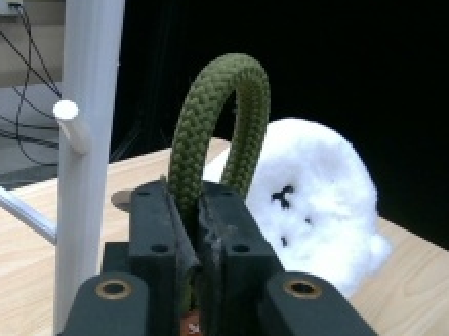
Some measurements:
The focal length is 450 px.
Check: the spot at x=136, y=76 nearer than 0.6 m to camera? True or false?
False.
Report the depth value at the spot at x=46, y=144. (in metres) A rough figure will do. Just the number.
1.89
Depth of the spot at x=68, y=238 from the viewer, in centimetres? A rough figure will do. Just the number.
18
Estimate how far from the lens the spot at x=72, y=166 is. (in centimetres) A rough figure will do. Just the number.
17
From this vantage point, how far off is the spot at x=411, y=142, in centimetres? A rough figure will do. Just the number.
101
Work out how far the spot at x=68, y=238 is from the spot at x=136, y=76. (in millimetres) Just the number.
1319
